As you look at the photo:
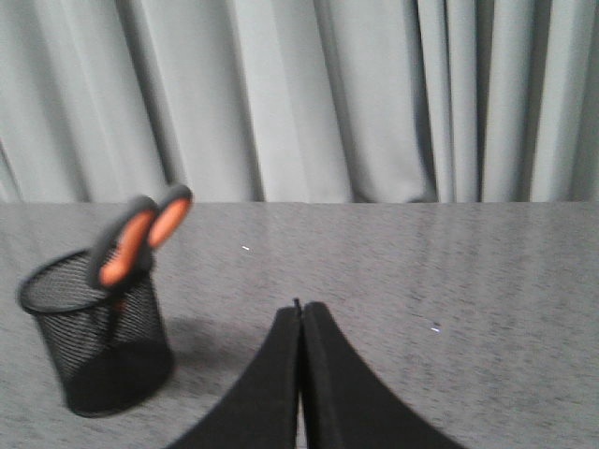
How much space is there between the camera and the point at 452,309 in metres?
0.397

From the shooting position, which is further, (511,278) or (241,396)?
(511,278)

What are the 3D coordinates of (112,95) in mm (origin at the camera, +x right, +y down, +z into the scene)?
(-267, -167, 649)

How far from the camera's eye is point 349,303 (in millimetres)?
421

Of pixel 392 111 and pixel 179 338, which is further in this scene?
pixel 392 111

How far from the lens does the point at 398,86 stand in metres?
0.598

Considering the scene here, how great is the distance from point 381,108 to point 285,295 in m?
0.306

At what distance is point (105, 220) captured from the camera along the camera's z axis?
0.662m

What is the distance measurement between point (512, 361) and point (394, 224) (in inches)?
9.54

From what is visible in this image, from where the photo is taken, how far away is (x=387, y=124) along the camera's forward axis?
0.624 meters

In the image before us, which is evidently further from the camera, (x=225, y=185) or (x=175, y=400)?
(x=225, y=185)

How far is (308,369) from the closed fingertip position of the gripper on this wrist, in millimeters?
29

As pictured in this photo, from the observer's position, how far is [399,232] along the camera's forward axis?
534 mm

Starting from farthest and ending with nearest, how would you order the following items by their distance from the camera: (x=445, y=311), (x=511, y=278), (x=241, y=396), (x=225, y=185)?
(x=225, y=185)
(x=511, y=278)
(x=445, y=311)
(x=241, y=396)

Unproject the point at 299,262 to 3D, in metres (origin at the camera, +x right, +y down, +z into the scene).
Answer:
(-0.004, 0.052, 0.499)

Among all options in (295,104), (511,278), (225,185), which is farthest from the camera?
(225,185)

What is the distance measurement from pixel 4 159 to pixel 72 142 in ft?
0.387

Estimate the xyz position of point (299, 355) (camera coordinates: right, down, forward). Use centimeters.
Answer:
(-0.1, 2.7, 8.8)

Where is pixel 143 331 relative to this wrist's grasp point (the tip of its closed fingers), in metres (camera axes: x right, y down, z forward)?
(-0.113, 0.050, 0.207)

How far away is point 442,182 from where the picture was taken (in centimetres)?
62.0

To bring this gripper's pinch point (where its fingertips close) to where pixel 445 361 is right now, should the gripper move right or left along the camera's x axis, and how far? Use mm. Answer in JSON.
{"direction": "right", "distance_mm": 105}

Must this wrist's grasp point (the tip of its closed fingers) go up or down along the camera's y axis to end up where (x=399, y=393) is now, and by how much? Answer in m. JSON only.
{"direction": "down", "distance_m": 0.092}

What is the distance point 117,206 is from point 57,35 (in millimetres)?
264

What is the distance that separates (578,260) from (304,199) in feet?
1.142

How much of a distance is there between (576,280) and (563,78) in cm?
24.3

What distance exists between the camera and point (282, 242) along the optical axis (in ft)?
1.783

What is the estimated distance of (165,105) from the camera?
672 millimetres
